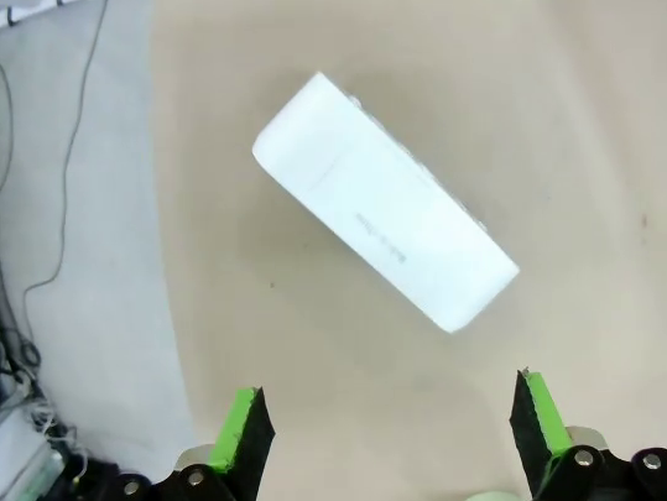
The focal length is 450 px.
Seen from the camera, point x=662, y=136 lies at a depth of 23.0cm.
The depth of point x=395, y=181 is 18.8cm.
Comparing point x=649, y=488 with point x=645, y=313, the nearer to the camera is point x=649, y=488.
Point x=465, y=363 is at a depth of 29.7cm.
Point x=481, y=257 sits 19.6cm from the camera.
